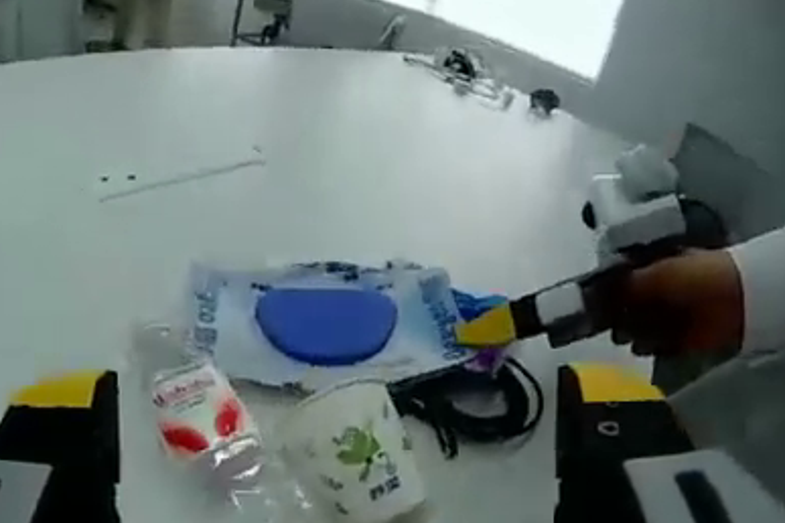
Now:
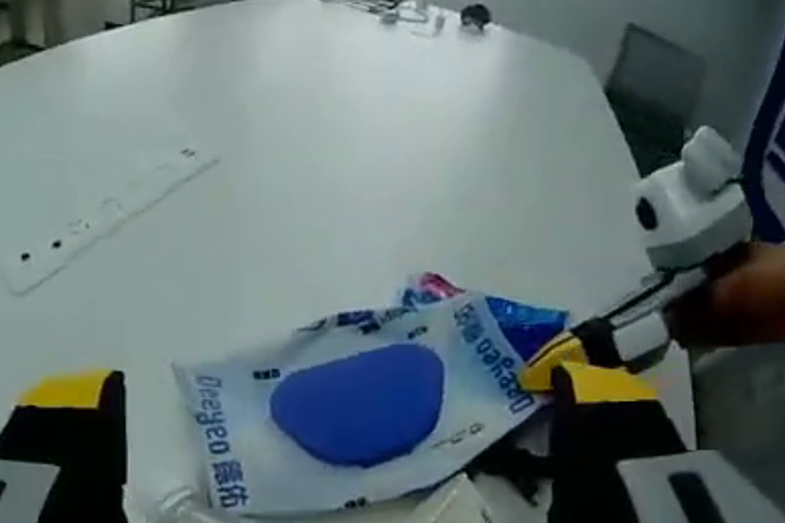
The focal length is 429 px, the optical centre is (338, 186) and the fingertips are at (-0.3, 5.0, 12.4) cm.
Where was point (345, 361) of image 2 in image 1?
[321, 291]
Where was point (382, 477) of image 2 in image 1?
[320, 373]
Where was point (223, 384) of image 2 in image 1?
[227, 284]
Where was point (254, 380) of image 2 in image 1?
[251, 288]
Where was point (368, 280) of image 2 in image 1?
[366, 250]
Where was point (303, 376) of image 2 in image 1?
[286, 293]
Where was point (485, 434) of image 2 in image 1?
[415, 367]
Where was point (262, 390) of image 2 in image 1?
[253, 295]
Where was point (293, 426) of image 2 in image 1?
[267, 323]
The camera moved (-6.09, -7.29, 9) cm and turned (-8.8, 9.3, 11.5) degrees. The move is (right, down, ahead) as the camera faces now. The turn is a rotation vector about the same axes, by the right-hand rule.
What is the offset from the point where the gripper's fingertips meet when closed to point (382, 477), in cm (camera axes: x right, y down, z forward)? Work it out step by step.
In image 1: (320, 373)
Lens distortion: too large to triangulate
Estimated depth ≈ 20.1 cm
Right of the camera ≈ 2.5 cm
Down from the camera ≈ 16.5 cm
Offset = (right, down, depth) − fingertips = (2.5, 16.5, 20.1) − (-0.3, 5.0, 12.4) = (2.8, 11.5, 7.7) cm
Between the fingers? no
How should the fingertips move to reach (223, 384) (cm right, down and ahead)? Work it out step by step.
In image 1: (227, 284)
Lens distortion: too large to triangulate
Estimated depth ≈ 23.7 cm
Right of the camera ≈ -7.1 cm
Down from the camera ≈ 12.2 cm
Offset = (right, down, depth) − fingertips = (-7.1, 12.2, 23.7) − (-0.3, 5.0, 12.4) = (-6.8, 7.2, 11.3) cm
Between the fingers? no
